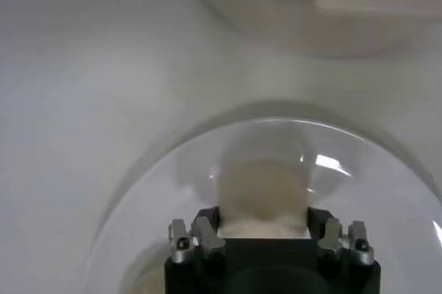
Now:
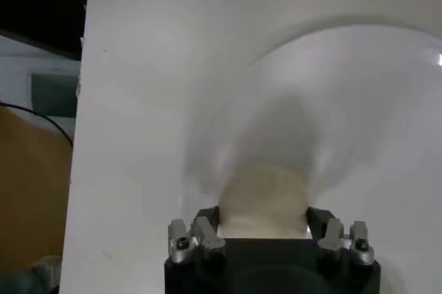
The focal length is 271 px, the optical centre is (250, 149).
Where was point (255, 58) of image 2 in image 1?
[161, 152]
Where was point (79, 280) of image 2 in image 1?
out of view
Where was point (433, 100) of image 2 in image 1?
[343, 186]
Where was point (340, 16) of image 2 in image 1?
[246, 104]
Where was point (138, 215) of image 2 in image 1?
out of view
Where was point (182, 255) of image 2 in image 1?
on the gripper
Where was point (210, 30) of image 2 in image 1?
[113, 127]
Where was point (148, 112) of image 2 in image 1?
[47, 221]
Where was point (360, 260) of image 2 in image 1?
on the gripper
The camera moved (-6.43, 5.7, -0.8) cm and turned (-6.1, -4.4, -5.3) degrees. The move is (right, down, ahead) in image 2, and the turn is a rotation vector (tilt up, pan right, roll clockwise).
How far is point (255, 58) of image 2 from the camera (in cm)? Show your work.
Same point in image 1: (161, 152)
Lens distortion: small
Corrected for the turn = (161, 152) rotated by (6.1, 4.4, 5.3) degrees = (184, 116)
Parallax in x = 184 − 255 = -71 px
Pixels from centre = 184 − 250 = -66 px
Depth = (focal length × move right − pixels from centre × move ahead) / parallax = (271 × (-6.43) − (-66) × (-0.8)) / (-71) = (-1742.53 − 52.8) / (-71) = -1795.33 / (-71) = 25.3 cm
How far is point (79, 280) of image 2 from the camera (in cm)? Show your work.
Same point in image 1: out of view, so can't triangulate
Estimated depth ≈ 25.9 cm
